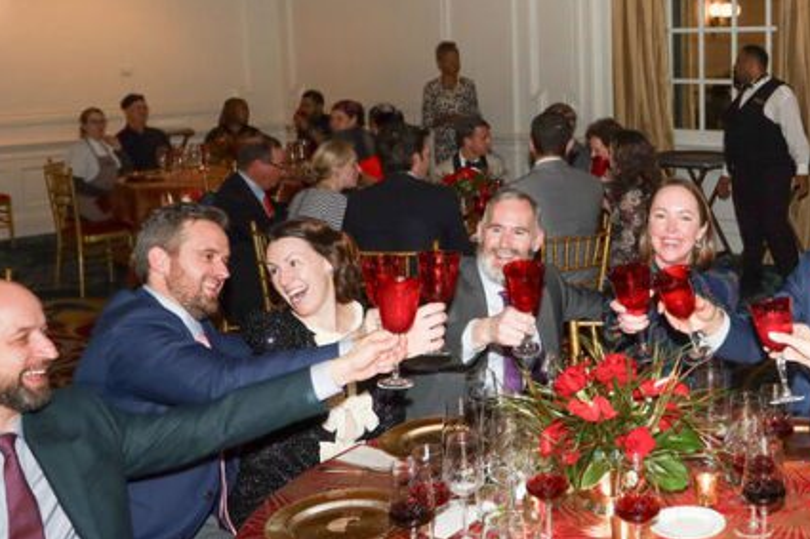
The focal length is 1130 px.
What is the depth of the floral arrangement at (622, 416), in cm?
223.6
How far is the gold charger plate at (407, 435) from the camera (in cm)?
275.4
